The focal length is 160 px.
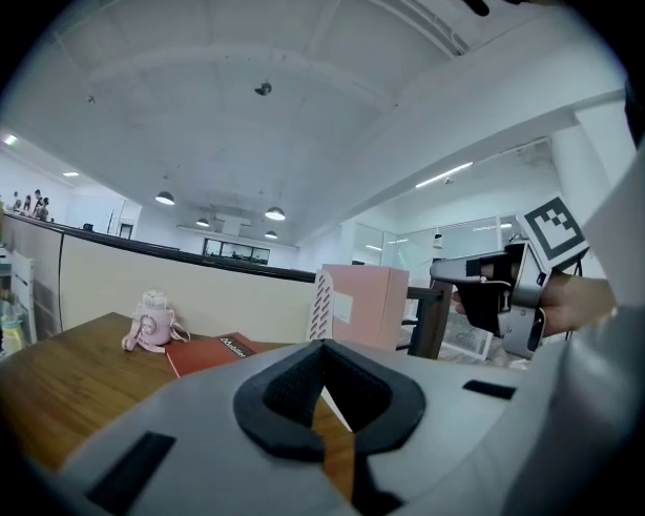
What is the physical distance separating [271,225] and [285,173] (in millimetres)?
2717

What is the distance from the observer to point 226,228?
542.4 cm

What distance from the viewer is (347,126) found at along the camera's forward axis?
7.443ft

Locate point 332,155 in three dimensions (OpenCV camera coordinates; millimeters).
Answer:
(217, -2190, 3019)

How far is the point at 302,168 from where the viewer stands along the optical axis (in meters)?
3.523

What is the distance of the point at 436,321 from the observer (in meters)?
1.084

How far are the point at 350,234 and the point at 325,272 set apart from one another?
3.247 metres

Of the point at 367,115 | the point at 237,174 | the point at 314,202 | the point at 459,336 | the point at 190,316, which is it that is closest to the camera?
the point at 190,316

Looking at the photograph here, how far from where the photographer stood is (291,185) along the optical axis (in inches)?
166.74

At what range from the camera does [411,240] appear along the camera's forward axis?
140.31 inches

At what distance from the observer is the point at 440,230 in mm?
2849

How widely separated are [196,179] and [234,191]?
1.281 m

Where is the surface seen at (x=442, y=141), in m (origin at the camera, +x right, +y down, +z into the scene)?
(1.099, -1.063, 1.046)

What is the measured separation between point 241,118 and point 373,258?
4.194m

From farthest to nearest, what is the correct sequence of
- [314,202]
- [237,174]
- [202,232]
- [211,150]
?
[202,232] > [314,202] > [237,174] > [211,150]

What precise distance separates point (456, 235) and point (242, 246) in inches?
260.94

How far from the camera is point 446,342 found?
2526mm

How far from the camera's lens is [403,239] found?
378.9cm

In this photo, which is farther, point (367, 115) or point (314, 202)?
point (314, 202)

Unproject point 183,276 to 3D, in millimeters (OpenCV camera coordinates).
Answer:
(-480, 66, 440)

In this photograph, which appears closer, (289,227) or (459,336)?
(459,336)

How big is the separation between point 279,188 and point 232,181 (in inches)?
56.99

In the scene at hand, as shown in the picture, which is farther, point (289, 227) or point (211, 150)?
point (289, 227)
